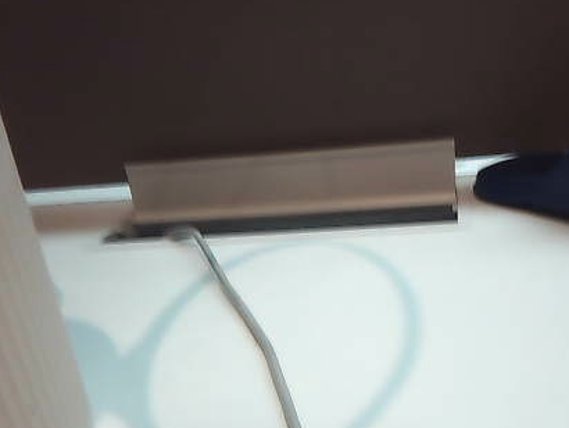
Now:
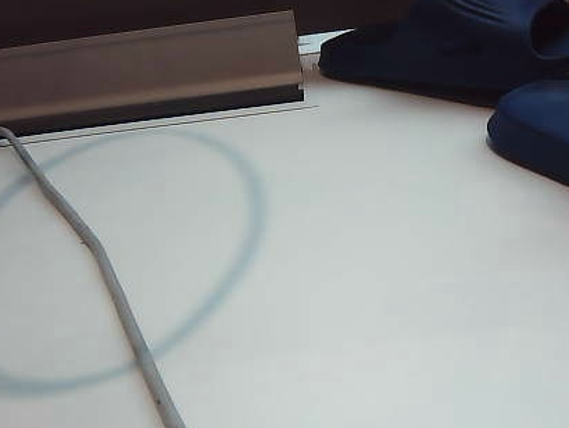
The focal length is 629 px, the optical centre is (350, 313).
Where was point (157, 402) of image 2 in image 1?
out of view
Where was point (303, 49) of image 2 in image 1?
[460, 171]
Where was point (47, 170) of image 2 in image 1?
[227, 270]
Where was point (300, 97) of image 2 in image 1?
[454, 218]
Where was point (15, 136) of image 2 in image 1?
[202, 237]
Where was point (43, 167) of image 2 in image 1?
[224, 267]
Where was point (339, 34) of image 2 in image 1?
[495, 160]
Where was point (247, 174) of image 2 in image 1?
[403, 290]
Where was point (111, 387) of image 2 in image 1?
out of view
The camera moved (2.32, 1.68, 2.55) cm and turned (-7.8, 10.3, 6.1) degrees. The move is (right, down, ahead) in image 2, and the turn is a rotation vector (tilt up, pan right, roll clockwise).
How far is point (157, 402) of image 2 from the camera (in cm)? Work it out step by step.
In image 1: out of view, so can't triangulate
Depth by eye: about 27.9 cm
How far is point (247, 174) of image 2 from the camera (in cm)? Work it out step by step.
In image 1: (403, 290)
Lens distortion: small
With the camera's turn undone = (403, 290) rotated by (7.8, -10.3, -6.1) degrees = (282, 204)
Disparity in x = 282 - 247 = 35 px
Pixels from centre = 282 - 350 = -68 px
Depth = (focal length * move right - pixels from centre * move ahead) / disparity = (629 * 2.32 - (-68) * 2.55) / 35 = (1459.28 - (-173.4)) / 35 = 1632.68 / 35 = 46.6 cm
